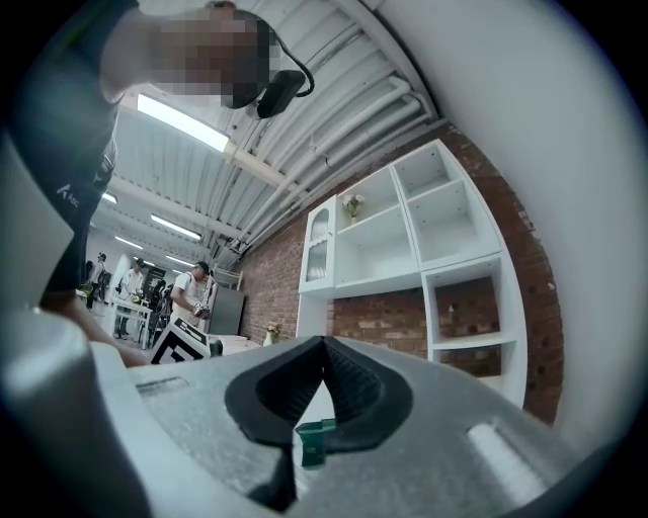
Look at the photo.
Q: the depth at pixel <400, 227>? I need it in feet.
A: 2.6 feet
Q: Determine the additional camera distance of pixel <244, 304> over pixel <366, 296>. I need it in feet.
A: 5.4 feet
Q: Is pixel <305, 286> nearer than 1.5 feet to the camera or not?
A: Nope
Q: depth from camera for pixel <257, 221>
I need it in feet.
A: 7.8 feet
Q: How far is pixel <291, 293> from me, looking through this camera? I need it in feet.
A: 5.5 feet
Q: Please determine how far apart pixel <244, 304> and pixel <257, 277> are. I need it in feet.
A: 2.0 feet
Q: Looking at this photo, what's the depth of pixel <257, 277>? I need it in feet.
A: 8.3 feet
